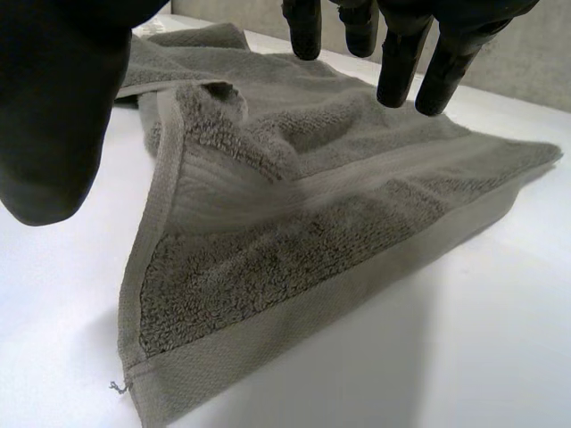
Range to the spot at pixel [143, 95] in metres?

Approx. 0.323 metres.

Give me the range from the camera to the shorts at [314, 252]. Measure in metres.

No shorts in view.

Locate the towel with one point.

[294, 251]

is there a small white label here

No.

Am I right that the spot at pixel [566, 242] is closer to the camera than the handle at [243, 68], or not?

Not visible.

